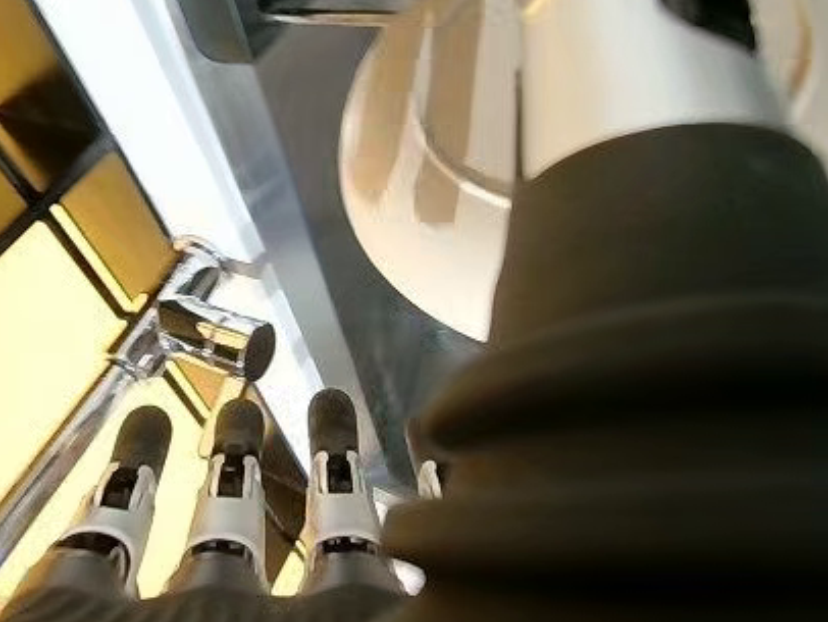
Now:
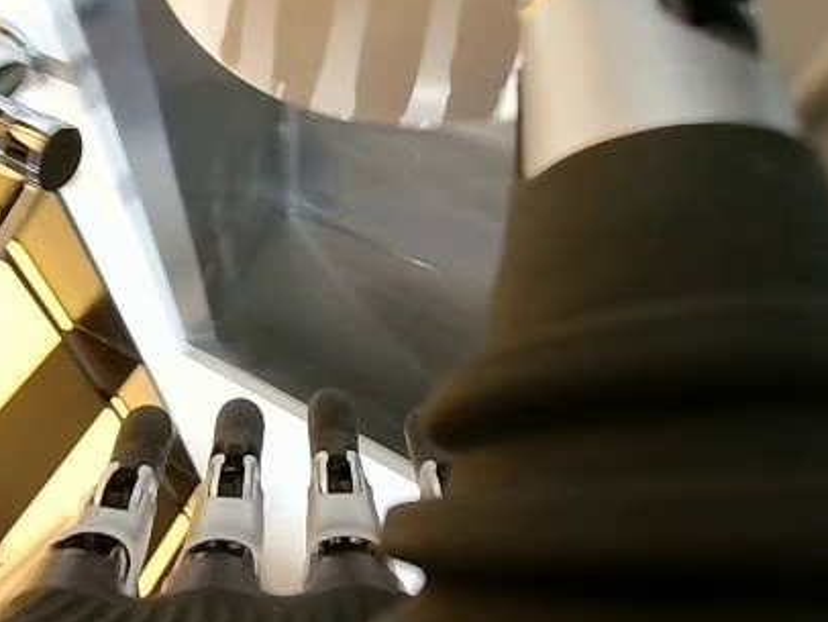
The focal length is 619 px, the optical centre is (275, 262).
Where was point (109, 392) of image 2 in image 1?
[292, 536]
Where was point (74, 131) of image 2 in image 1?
[267, 326]
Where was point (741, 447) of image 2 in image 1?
on the gripper
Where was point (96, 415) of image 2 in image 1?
[285, 558]
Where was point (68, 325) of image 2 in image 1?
hidden
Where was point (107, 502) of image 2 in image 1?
on the gripper
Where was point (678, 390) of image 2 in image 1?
on the gripper
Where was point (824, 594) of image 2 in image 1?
on the gripper
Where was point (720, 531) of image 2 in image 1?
on the gripper
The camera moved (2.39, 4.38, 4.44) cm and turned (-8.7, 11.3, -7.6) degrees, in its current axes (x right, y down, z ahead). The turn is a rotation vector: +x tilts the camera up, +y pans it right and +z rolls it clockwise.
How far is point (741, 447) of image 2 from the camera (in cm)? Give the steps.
In image 1: it moves with the camera, so can't triangulate
Depth ≈ 4.3 cm
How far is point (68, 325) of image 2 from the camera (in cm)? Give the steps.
In image 1: hidden, so can't triangulate
Depth ≈ 66.9 cm
